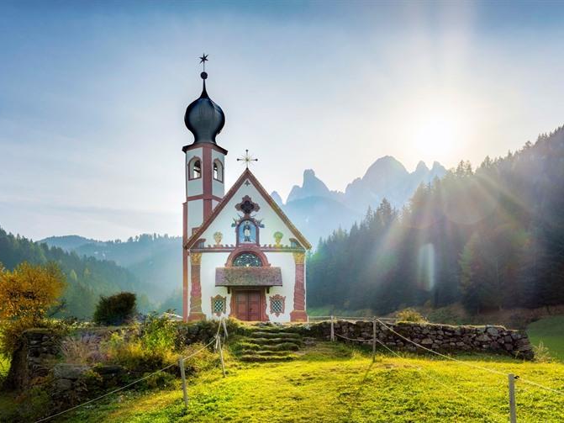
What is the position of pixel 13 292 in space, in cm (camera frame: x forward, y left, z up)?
(1922, 1137, -341)

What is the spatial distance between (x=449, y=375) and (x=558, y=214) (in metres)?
44.8

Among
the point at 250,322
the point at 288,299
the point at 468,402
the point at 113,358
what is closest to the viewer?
the point at 468,402

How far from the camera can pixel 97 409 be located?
11771 mm

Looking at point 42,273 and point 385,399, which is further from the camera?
point 42,273

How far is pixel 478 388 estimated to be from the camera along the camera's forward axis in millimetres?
9972

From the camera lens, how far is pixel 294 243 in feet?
84.3

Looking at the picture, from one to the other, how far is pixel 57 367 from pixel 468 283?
4573cm

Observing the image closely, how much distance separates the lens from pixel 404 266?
65.1m

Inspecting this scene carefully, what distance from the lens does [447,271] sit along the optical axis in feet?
188

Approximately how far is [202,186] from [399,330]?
53.8 ft

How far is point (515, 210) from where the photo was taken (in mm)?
55142

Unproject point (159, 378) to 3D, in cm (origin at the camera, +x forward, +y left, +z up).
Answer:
(1299, 351, -478)

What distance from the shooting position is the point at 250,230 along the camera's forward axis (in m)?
25.7

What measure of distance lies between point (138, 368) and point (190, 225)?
1627cm

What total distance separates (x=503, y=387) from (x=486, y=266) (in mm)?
43301

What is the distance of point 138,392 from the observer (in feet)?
41.2

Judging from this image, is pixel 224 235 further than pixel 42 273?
Yes

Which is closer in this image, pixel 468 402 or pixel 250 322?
pixel 468 402

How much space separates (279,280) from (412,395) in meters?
15.2

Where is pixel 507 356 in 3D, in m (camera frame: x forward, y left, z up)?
(16.49, -8.20, -5.29)

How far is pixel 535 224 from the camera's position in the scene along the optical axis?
49.0 m

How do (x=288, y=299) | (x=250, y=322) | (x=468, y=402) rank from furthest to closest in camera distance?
(x=288, y=299), (x=250, y=322), (x=468, y=402)
